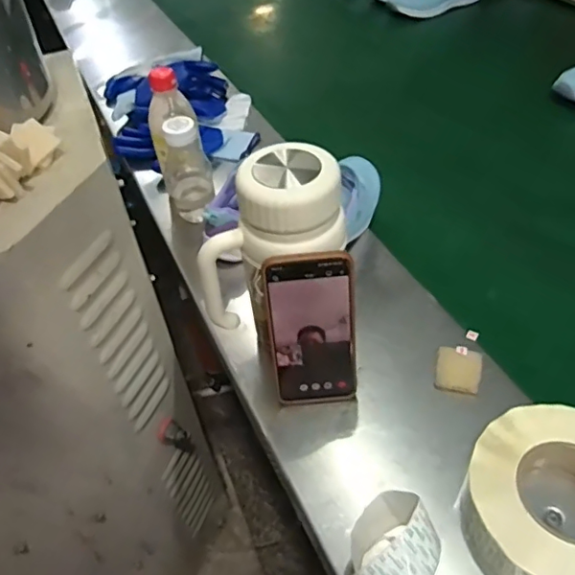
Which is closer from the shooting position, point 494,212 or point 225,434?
point 494,212

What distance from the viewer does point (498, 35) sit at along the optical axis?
131.8 cm

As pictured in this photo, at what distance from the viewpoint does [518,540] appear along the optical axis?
1.329 ft

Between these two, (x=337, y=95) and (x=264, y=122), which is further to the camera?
(x=337, y=95)

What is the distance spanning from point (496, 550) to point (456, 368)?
0.573ft

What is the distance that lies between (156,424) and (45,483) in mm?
153

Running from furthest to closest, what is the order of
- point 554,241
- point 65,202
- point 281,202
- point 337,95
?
point 337,95 > point 554,241 > point 65,202 > point 281,202

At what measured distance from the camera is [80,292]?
55.2 cm

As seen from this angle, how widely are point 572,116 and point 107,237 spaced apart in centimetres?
78.7

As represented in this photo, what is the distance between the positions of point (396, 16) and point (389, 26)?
0.101ft

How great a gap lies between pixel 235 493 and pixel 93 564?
345 millimetres

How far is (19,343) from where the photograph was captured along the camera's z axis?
526 mm

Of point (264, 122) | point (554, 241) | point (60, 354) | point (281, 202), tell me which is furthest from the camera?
point (264, 122)

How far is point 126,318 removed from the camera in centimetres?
63.3

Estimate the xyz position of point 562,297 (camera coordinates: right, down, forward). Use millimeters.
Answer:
(282, 10, 564)

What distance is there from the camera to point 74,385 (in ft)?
1.961

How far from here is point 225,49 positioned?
1181mm

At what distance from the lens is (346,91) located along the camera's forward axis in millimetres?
1033

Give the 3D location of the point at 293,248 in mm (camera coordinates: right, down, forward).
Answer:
(5, -33, 472)

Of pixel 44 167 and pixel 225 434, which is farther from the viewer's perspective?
pixel 225 434

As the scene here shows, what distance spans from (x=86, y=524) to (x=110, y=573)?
19.5 cm

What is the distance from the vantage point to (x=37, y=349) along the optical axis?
54.1 cm

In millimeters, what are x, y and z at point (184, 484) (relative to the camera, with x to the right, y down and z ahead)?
(-170, 324, 903)
